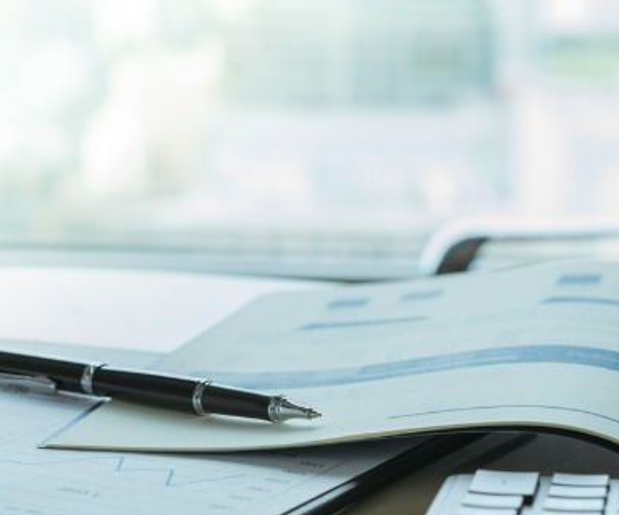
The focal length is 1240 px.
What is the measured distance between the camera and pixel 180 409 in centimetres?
47

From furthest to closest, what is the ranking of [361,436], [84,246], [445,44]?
[445,44] → [84,246] → [361,436]

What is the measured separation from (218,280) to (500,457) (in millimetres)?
421

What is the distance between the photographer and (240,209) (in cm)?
972

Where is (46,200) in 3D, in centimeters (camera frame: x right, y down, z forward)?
(-229, -49, 1065)

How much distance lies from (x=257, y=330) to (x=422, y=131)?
9133mm

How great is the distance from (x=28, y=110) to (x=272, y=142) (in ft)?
6.46

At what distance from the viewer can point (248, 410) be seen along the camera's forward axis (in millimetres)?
452

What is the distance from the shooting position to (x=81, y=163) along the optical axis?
9.94m

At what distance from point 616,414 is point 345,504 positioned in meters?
0.10

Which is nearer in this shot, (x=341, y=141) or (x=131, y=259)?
(x=131, y=259)

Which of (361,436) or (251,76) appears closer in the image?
(361,436)

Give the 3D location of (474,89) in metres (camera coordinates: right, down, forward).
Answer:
(1.25, -1.28, 9.43)

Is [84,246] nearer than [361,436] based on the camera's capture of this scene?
No

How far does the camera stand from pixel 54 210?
10.5 meters

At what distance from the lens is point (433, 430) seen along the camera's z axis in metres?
0.40

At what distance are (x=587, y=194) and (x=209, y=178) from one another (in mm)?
3893

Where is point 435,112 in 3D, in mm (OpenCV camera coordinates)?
(999, -1154, 9823)

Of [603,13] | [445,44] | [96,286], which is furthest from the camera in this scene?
[445,44]

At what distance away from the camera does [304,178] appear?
9.22m

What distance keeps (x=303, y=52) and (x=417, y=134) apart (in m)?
1.13

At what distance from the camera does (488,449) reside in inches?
17.5

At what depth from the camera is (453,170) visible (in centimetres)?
946
